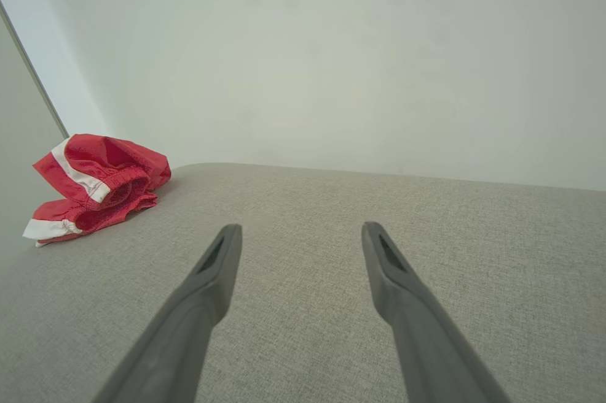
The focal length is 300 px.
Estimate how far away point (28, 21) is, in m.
0.862
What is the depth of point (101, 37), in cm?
83.8
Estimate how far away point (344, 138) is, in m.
0.610
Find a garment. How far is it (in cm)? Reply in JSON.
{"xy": [106, 172], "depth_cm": 39.2}
